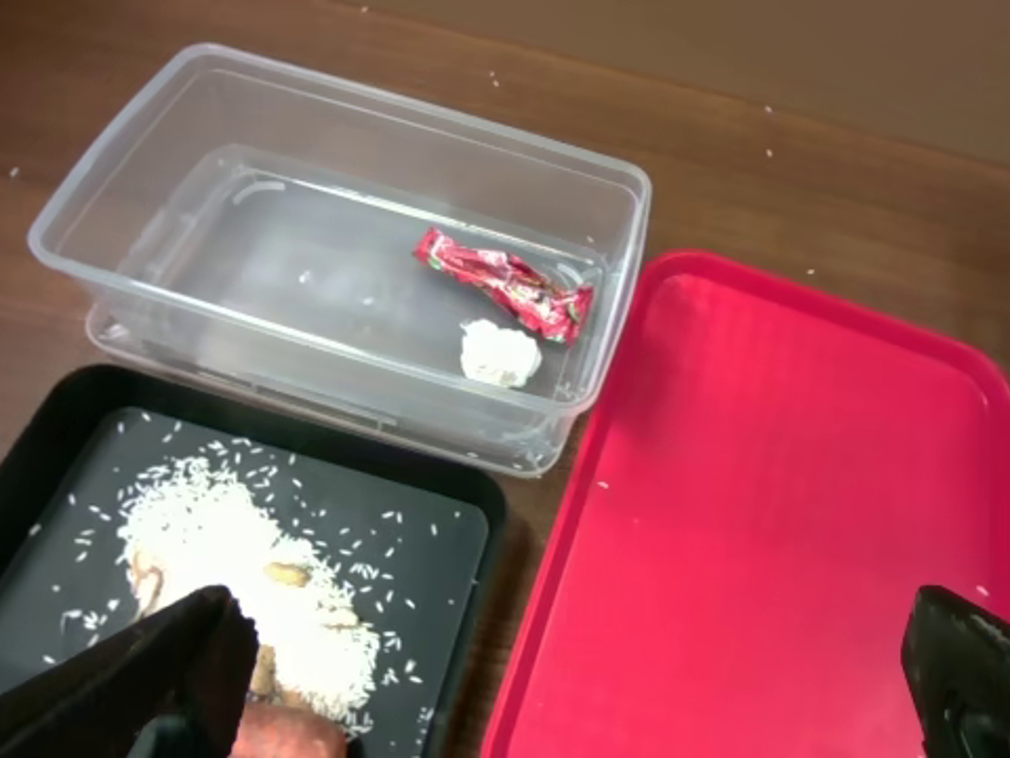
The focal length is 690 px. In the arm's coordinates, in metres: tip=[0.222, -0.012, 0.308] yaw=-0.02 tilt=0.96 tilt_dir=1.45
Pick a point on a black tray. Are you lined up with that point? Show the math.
Black tray: at (32, 506)
Spot straight below the gripper: (496, 713)
Offset right in the image ~ -0.267 m
Offset up in the image ~ 0.101 m
Image right, in the arm's axes = (cos(yaw), sin(yaw)) = (cos(-0.02), sin(-0.02)) = (1.000, -0.020)
Image up, in the arm's axes = (-sin(yaw), cos(yaw)) = (0.020, 1.000)
Move = offset right * image right + offset up * image up = -0.267 * (1.000, -0.020) + 0.101 * (0.020, 1.000) = (-0.265, 0.106) m
Target = tip + move = (0.222, -0.012) + (-0.265, 0.106) = (-0.043, 0.094) m
Distance to move = sqrt((-0.265)**2 + 0.106**2) = 0.285 m
Lined up (within 0.02 m)? 0.285 >= 0.02, so no
